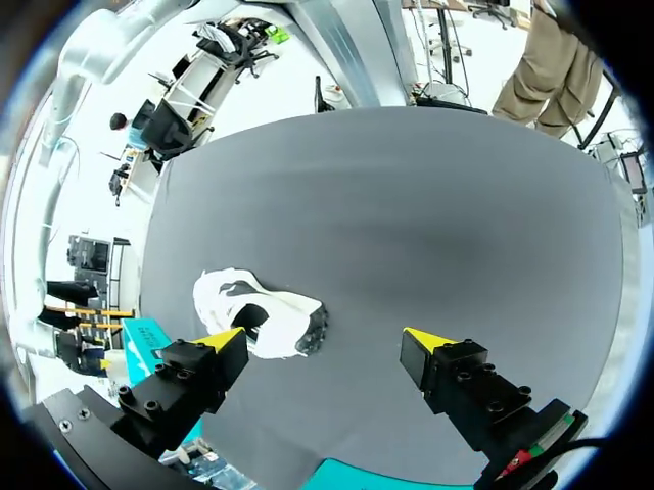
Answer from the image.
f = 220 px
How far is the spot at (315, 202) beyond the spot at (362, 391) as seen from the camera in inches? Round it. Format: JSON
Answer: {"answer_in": 3}
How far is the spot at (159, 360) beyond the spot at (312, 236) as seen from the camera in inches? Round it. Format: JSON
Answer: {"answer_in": 2}
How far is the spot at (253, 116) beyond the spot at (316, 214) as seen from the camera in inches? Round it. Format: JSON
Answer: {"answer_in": 54}
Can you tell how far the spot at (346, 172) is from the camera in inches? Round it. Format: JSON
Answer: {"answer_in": 13}
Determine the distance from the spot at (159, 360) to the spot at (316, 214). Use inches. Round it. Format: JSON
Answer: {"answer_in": 22}
